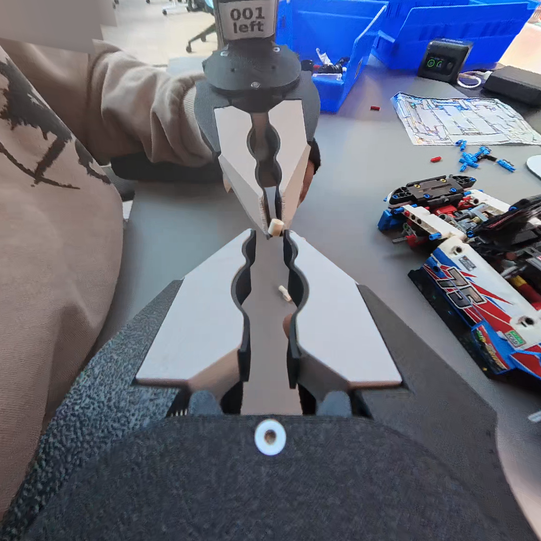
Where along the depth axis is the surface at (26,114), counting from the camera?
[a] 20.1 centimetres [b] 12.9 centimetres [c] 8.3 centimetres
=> a
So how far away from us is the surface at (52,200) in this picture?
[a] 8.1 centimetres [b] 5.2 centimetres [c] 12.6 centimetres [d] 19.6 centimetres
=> d
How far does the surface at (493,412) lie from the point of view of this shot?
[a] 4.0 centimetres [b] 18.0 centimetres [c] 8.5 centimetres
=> b
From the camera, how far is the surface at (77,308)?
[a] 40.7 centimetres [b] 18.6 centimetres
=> b
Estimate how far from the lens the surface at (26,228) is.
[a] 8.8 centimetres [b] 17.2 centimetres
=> b
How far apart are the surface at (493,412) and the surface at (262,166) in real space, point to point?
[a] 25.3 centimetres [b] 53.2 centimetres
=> a
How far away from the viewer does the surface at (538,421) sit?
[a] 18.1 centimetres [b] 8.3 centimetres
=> a
